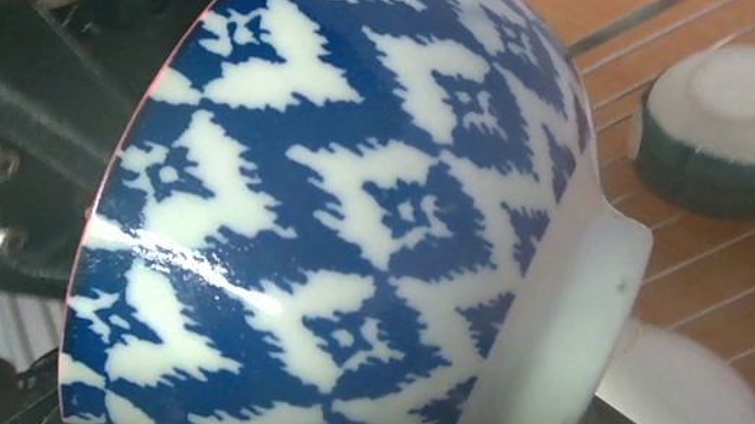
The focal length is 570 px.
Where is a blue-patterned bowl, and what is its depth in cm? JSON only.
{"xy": [357, 279], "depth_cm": 6.0}
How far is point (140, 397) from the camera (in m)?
0.066
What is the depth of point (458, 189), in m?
0.064
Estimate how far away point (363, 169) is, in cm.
6.1
